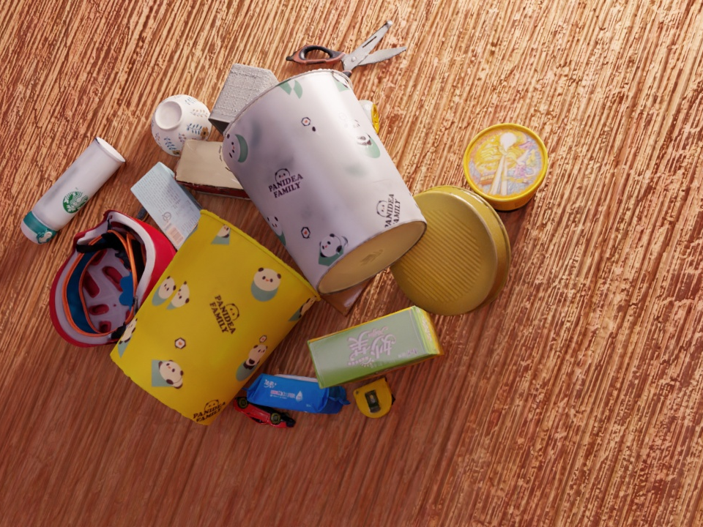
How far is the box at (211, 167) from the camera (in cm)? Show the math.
Edges: (185, 141), (248, 198)
Real span across the view ≈ 14.5 cm
Span in pixels = √((248 - 185)² + (198 - 141)²) = 85 px
Focal length ≈ 670 px
Depth = focal length × real span / span in pixels = 670 × 14.5 / 85 = 114.3 cm
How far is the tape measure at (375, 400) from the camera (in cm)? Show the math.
Edges: (357, 407), (391, 392)
Real span across the view ≈ 5.8 cm
Span in pixels = √((391 - 357)² + (407 - 392)²) = 37 px
Depth = focal length × real span / span in pixels = 670 × 5.8 / 37 = 105.0 cm
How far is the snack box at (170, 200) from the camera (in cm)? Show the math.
Edges: (144, 174), (192, 232)
Real span across the view ≈ 13.3 cm
Span in pixels = √((192 - 144)² + (232 - 174)²) = 75 px
Depth = focal length × real span / span in pixels = 670 × 13.3 / 75 = 118.8 cm
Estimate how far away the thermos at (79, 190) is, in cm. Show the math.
Edges: (113, 146), (27, 238)
Real span across the view ≈ 23.3 cm
Span in pixels = √((113 - 27)² + (238 - 146)²) = 126 px
Depth = focal length × real span / span in pixels = 670 × 23.3 / 126 = 123.9 cm
